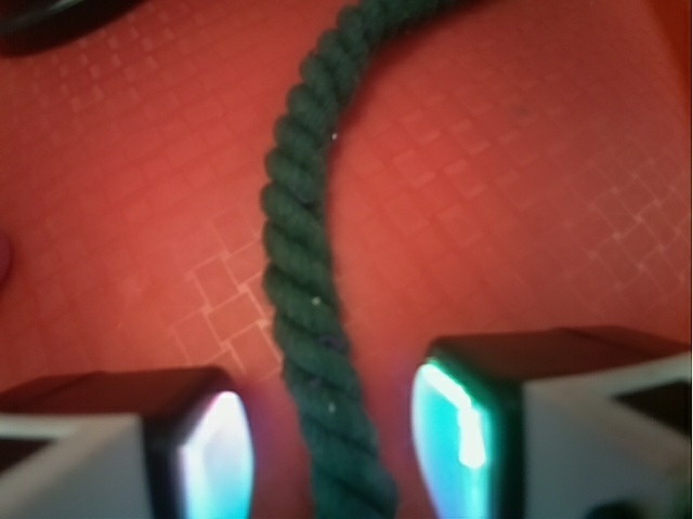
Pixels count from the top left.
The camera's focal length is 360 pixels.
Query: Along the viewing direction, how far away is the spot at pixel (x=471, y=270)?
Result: 76 millimetres.
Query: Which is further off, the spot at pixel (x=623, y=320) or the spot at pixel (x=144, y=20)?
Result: It would be the spot at pixel (x=144, y=20).
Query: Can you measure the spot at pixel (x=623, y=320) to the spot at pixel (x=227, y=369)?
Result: My estimate is 84 millimetres.
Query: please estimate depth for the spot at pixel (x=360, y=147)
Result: Around 85 millimetres.
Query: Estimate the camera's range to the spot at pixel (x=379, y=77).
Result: Close to 91 millimetres.
